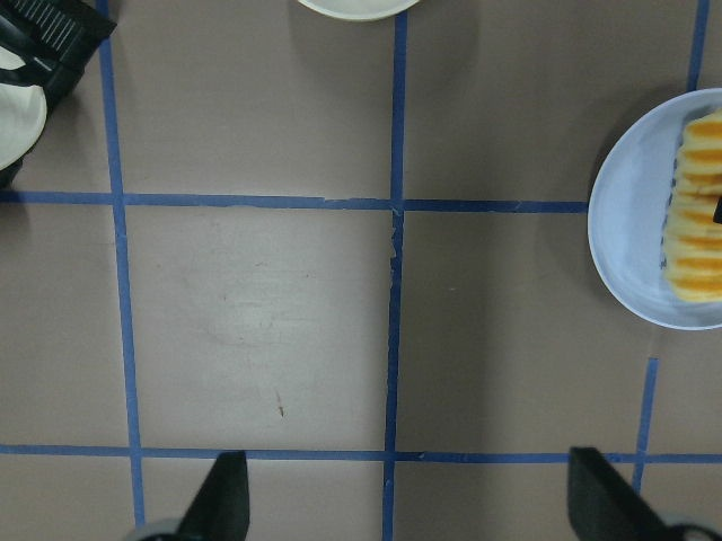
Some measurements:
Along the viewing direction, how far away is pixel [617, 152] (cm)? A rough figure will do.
About 42cm

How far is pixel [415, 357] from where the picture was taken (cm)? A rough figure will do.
About 48cm

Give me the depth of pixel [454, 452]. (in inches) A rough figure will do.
About 20in

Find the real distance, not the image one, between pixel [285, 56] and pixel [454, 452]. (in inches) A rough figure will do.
About 15in

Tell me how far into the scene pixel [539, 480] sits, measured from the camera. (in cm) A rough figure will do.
About 51cm

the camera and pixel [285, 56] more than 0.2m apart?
Yes

